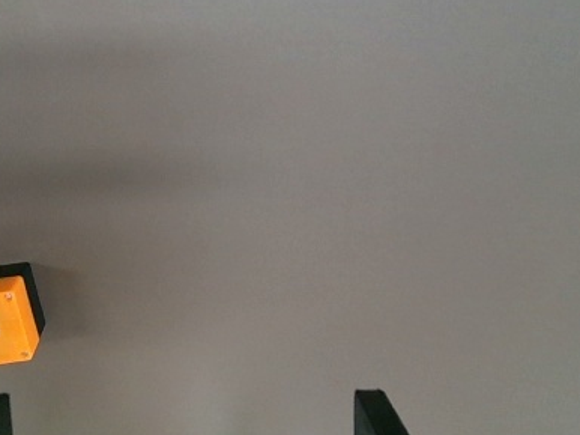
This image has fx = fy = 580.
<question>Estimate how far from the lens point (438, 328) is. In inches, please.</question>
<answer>It's about 27.1in away.</answer>
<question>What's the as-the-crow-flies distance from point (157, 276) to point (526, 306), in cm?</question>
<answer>Just about 41.7cm.</answer>
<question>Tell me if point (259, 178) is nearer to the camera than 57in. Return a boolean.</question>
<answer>True</answer>
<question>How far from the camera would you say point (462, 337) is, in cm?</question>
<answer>Maybe 69.9cm.</answer>
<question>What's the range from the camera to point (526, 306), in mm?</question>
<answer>Approximately 696mm.</answer>
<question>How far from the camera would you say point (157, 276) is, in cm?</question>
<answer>Roughly 60.8cm.</answer>
